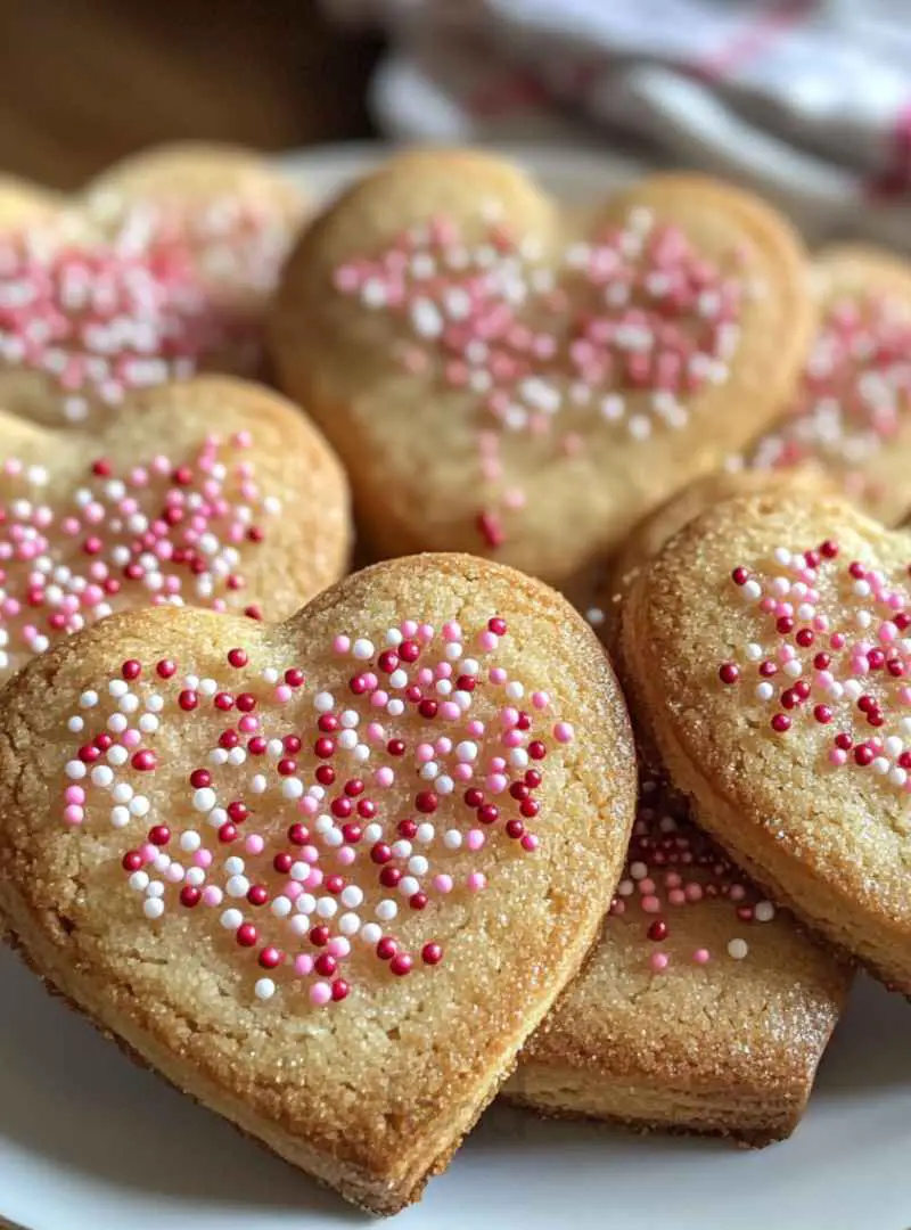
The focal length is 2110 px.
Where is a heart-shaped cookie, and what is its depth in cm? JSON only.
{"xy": [536, 351], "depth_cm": 24.7}
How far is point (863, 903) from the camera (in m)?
0.200
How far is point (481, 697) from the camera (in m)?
0.205
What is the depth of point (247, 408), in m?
0.234
